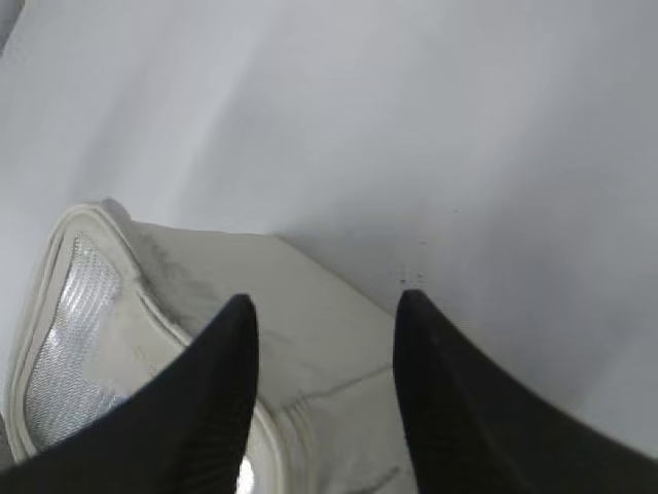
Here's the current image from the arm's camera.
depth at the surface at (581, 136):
10.4 in.
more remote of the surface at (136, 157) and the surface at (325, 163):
The surface at (136, 157).
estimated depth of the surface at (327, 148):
13.8 in.
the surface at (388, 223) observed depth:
12.5 in.
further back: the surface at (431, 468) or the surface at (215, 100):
The surface at (215, 100).
